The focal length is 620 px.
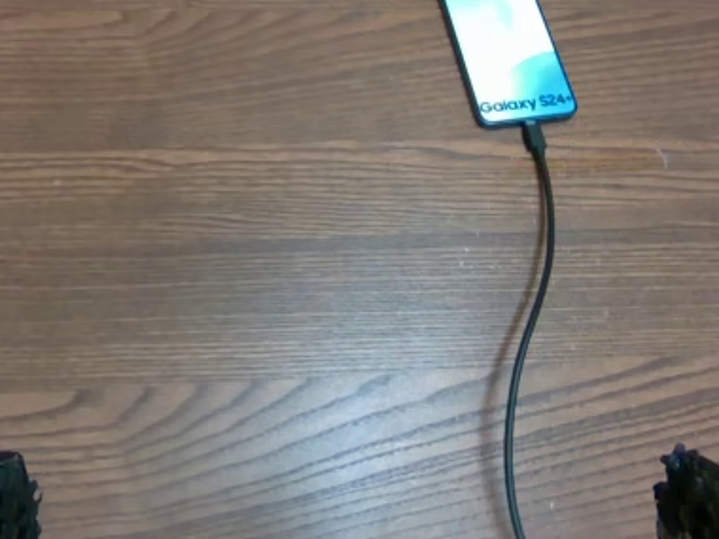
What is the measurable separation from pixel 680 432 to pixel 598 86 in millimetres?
256

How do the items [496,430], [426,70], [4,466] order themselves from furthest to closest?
1. [426,70]
2. [496,430]
3. [4,466]

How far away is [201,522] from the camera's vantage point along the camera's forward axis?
33.1 centimetres

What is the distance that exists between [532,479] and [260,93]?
0.311m

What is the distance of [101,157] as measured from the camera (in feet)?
1.328

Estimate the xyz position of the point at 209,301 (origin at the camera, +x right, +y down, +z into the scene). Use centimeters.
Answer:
(-9.3, 2.0, 37.7)

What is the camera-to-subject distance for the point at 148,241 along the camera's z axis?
15.24 inches

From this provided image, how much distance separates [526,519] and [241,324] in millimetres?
201

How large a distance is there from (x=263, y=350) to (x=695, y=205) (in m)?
0.318

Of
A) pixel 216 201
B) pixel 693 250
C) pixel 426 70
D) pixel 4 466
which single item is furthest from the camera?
pixel 426 70

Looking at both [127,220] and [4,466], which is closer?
[4,466]

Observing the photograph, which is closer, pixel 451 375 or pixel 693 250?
pixel 451 375

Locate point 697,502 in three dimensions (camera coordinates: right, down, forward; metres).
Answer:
(0.050, 0.034, 0.092)

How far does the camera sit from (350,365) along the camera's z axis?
0.373 m

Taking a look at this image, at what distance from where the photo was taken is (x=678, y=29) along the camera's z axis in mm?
504

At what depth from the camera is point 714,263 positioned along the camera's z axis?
42.7cm

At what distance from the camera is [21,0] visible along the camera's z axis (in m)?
0.445

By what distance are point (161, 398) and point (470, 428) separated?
18.2 cm

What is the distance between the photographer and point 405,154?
43.1 cm

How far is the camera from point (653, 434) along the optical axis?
378 mm

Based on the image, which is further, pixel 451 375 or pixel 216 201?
pixel 216 201

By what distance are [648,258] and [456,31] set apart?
215 mm

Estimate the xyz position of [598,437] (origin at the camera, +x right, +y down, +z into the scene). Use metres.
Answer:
(0.143, 0.101, 0.374)
